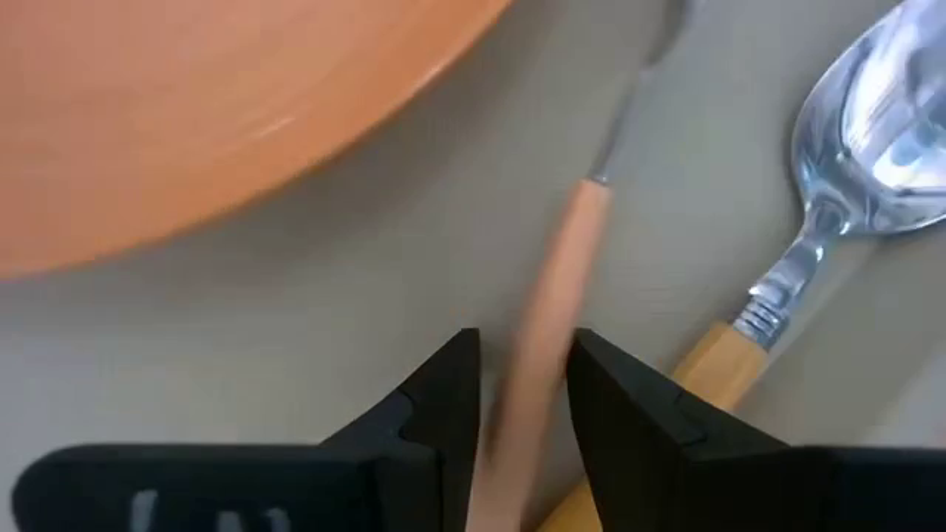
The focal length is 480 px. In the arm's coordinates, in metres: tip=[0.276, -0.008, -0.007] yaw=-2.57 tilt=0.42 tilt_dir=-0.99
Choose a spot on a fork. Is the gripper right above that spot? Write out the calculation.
Fork: at (569, 253)
Where the gripper would land: (522, 352)
Gap right in the picture: about 0.010 m
Gap up in the picture: about 0.022 m
Picture right, in the arm's axes = (cos(yaw), sin(yaw)) = (cos(-2.57), sin(-2.57)) = (-0.841, -0.541)
Picture up, in the arm's axes = (-sin(yaw), cos(yaw)) = (0.541, -0.841)
Move = gap right * picture right + gap up * picture up = 0.010 * (-0.841, -0.541) + 0.022 * (0.541, -0.841) = (0.003, -0.024) m
New position = tip + move = (0.276, -0.008) + (0.003, -0.024) = (0.279, -0.032) m
Length of the move = sqrt(0.003^2 + (-0.024)^2) = 0.024 m
Lined up (within 0.02 m)? 0.024 >= 0.02, so no
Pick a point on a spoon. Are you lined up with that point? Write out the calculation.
Spoon: at (872, 120)
Where the gripper would land: (522, 352)
Gap right in the picture: about 0.078 m
Gap up in the picture: about 0.052 m
Picture right, in the arm's axes = (cos(yaw), sin(yaw)) = (cos(-2.57), sin(-2.57)) = (-0.841, -0.541)
Picture up, in the arm's axes = (-sin(yaw), cos(yaw)) = (0.541, -0.841)
Move = gap right * picture right + gap up * picture up = 0.078 * (-0.841, -0.541) + 0.052 * (0.541, -0.841) = (-0.037, -0.086) m
New position = tip + move = (0.276, -0.008) + (-0.037, -0.086) = (0.239, -0.094) m
Length of the move = sqrt((-0.037)^2 + (-0.086)^2) = 0.094 m
Lined up (within 0.02 m)? 0.094 >= 0.02, so no
